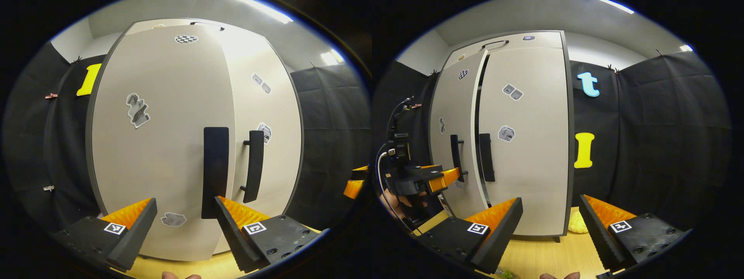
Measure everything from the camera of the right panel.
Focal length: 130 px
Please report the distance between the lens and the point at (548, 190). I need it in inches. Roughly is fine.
Looks like 13 inches.
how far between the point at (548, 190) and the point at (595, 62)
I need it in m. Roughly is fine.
I get 1.30 meters.
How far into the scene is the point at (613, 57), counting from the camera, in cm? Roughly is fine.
Roughly 103 centimeters from the viewpoint.
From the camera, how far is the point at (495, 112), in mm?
The depth is 294 millimeters.
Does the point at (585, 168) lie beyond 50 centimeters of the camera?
yes
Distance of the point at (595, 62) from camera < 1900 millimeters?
yes
